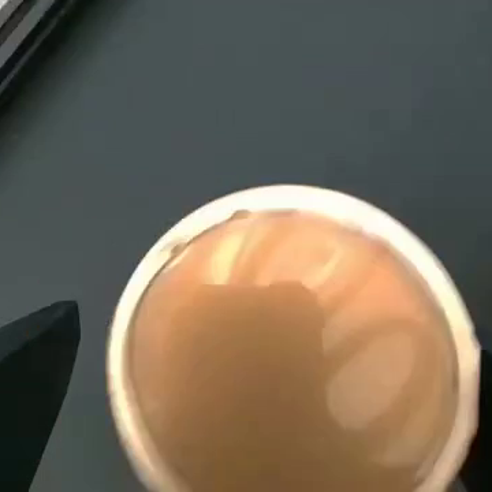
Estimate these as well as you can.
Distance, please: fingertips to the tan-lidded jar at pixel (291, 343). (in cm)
3.3
